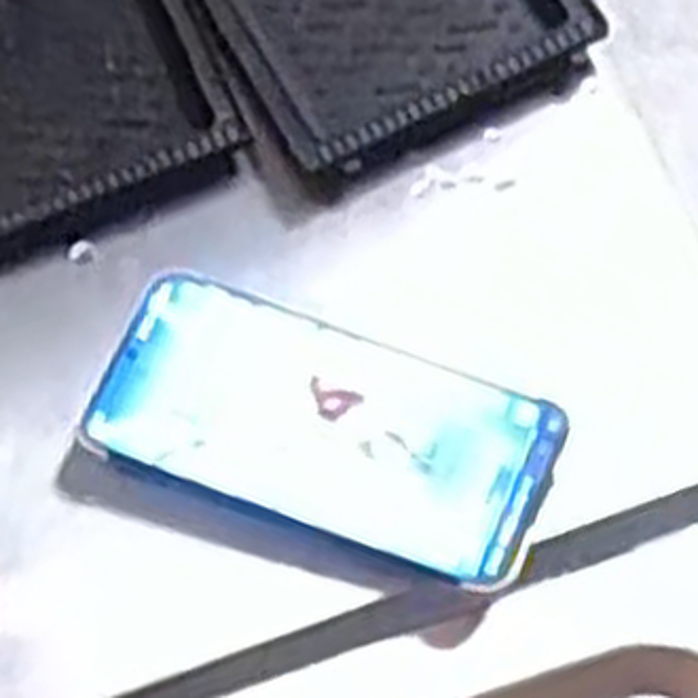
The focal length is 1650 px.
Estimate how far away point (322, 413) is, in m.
0.584
